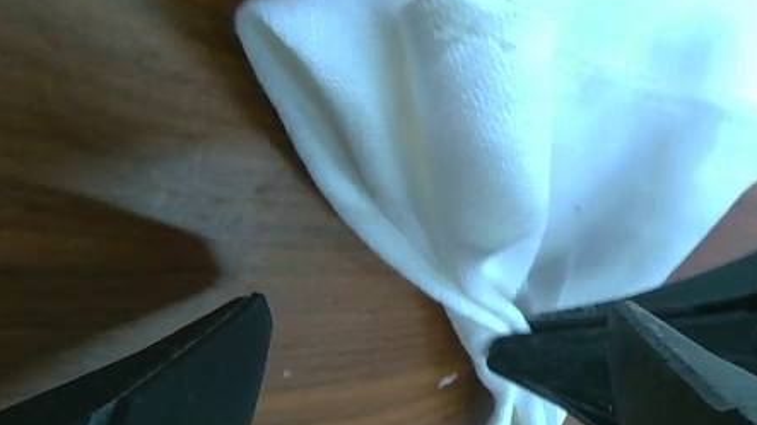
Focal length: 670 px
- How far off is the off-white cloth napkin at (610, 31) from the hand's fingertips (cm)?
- 11.2 cm.
